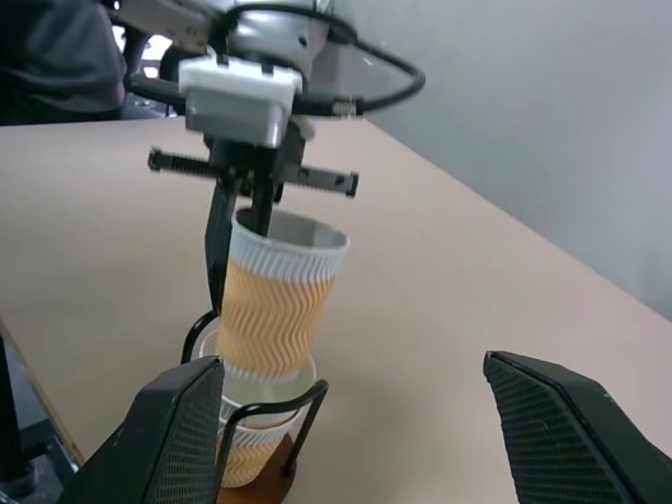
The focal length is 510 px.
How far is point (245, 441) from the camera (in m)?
0.302
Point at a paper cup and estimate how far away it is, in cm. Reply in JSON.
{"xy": [280, 276], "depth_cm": 25.5}
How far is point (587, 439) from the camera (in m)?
0.069
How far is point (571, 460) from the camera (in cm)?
7.2
